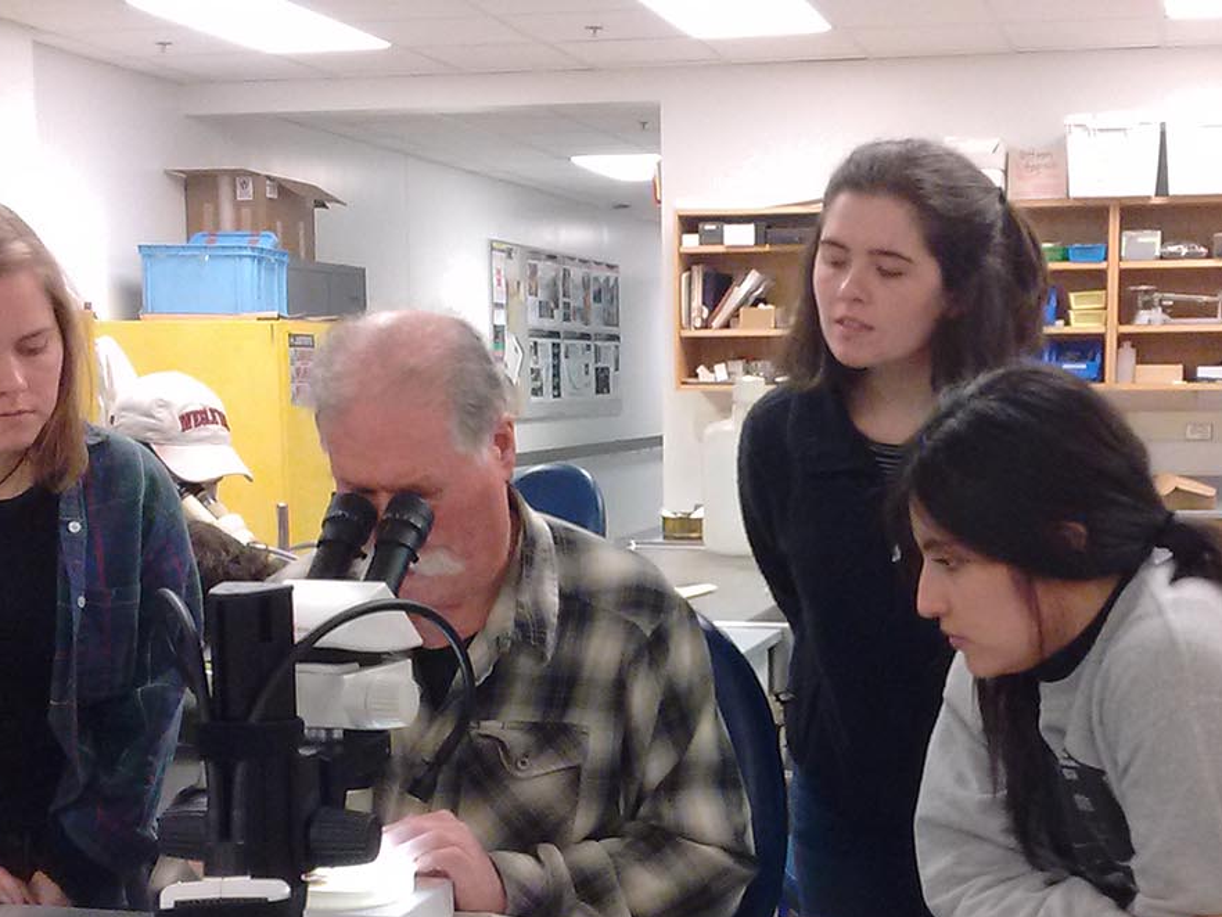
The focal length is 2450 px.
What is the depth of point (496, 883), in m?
2.181
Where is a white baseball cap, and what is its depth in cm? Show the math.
Position in the image: (179, 424)
Endpoints: (129, 385), (250, 478)
Size in pixels = √((250 − 129)² + (478 − 385)²) = 153 px
Actual size ≈ 23.8 cm
Distance from the camera = focal length × actual size / size in pixels = 2450 × 23.8 / 153 = 381.1 cm
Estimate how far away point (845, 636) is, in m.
2.623
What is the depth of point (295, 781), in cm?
197.6
